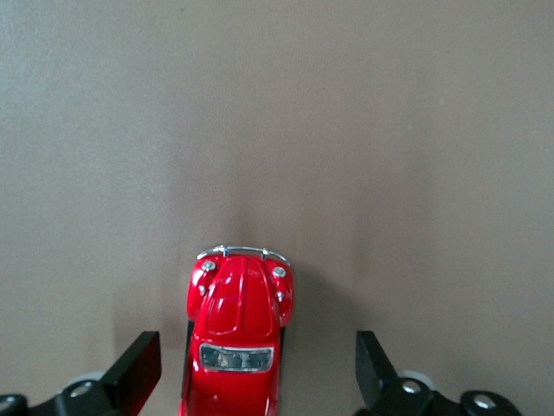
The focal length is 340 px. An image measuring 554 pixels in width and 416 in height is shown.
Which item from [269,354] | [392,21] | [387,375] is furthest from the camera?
[392,21]

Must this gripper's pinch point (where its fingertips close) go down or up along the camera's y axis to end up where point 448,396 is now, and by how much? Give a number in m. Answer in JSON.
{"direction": "down", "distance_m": 0.041}

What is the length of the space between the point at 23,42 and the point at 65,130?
42mm

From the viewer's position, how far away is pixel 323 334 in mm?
174

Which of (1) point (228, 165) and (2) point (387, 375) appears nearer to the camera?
(2) point (387, 375)

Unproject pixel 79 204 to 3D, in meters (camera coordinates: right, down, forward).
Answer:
(-0.093, -0.004, 0.155)

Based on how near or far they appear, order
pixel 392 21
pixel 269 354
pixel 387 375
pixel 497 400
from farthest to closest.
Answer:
pixel 392 21 > pixel 269 354 > pixel 387 375 > pixel 497 400

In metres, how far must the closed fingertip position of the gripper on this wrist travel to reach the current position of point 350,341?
0.049

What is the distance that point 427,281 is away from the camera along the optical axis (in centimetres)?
18.0

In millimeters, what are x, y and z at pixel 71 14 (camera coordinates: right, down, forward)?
(-94, -89, 151)

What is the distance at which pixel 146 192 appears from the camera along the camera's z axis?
0.520ft

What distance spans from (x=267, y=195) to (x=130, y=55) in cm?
9.1

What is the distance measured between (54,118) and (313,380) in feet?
0.588

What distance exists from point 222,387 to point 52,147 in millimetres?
130

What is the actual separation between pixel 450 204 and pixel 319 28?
114 millimetres

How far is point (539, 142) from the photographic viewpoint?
0.185 m

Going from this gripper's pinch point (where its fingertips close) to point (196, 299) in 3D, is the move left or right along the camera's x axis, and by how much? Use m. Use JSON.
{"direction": "left", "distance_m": 0.027}

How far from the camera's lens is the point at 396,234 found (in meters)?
0.176

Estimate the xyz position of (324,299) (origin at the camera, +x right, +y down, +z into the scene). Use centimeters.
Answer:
(2.3, 4.5, 17.4)

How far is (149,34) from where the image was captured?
155mm

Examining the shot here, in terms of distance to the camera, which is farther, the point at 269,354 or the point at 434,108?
the point at 434,108

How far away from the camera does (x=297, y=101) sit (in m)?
0.166

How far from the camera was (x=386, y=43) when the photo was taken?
171 millimetres

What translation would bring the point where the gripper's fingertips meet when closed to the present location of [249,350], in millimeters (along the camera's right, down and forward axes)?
(-2, -4, -23)

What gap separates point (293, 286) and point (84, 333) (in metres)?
0.101

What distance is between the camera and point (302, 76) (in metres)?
0.166

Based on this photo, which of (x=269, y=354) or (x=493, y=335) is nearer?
(x=269, y=354)
